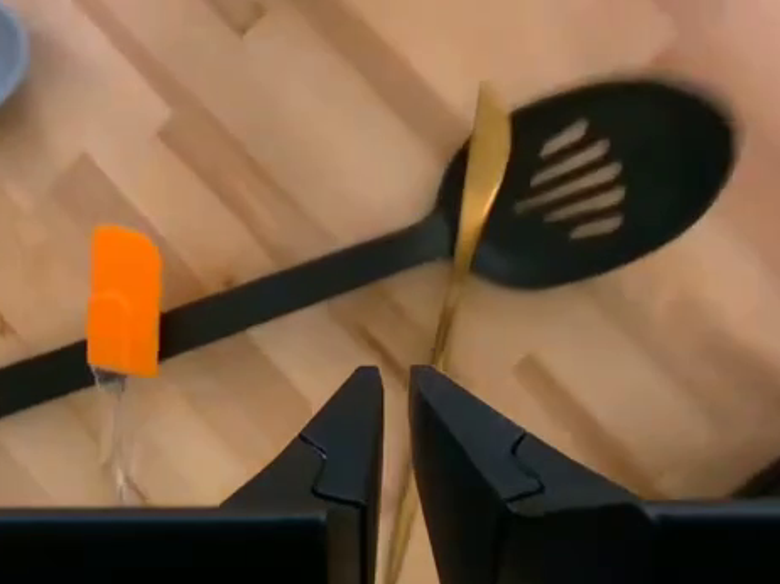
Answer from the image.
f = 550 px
the slotted black spoon at x=610, y=161 depth estimate - 8.4 in.
fingers to the gold knife at x=463, y=220 forward along the tool axis - 4.9 in.
sideways offset of the gold knife at x=463, y=220 from fingertips - Right by 1.3 in.
